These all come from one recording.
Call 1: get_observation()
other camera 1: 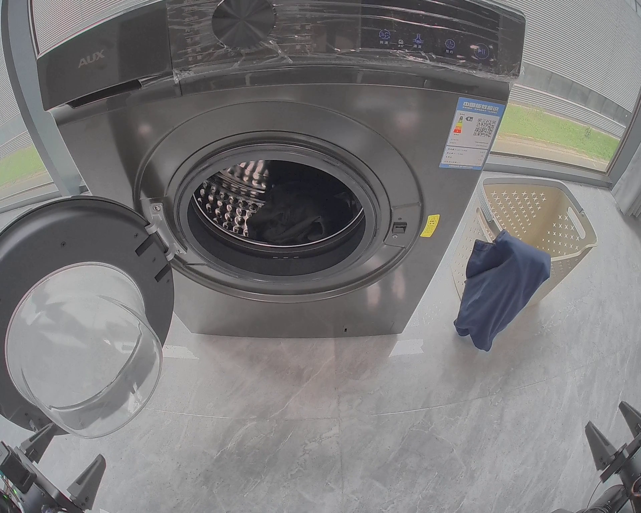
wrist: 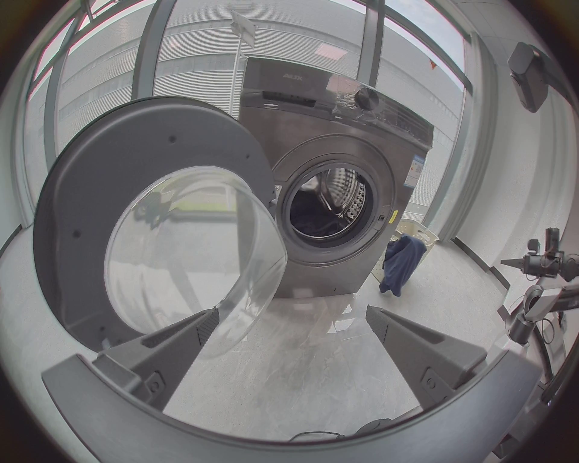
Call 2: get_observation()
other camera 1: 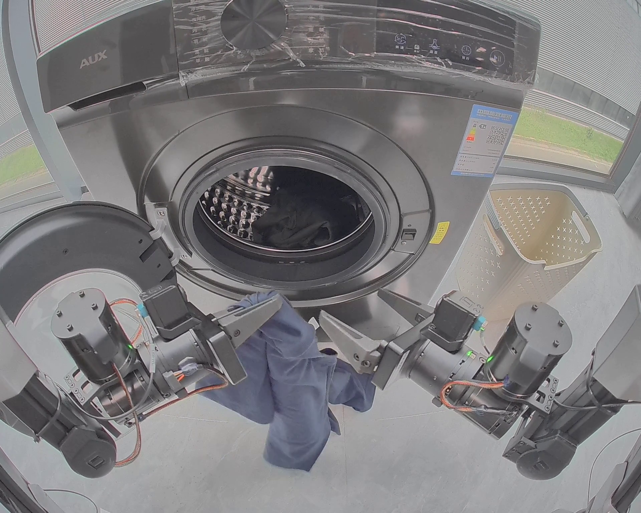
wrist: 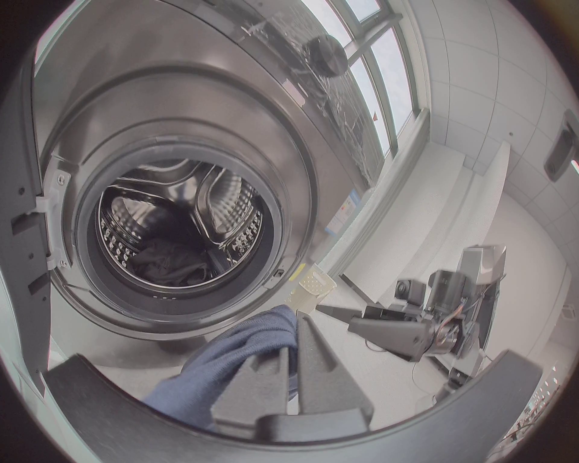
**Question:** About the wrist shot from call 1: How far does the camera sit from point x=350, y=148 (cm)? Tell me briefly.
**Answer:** Estimated at 36.8 centimetres.

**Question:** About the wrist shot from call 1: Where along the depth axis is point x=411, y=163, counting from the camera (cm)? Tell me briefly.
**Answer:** 39.6 centimetres.

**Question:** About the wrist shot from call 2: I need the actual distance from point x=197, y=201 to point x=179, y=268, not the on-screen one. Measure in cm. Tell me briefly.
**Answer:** It's about 21.3 centimetres.

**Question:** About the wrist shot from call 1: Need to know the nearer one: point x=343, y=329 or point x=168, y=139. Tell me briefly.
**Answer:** Point x=168, y=139 is nearer the lens.

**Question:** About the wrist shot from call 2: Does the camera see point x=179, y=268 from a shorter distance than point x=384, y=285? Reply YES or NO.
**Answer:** YES

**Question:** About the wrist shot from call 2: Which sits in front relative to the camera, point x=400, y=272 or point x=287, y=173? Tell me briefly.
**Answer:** Point x=287, y=173 is closest.

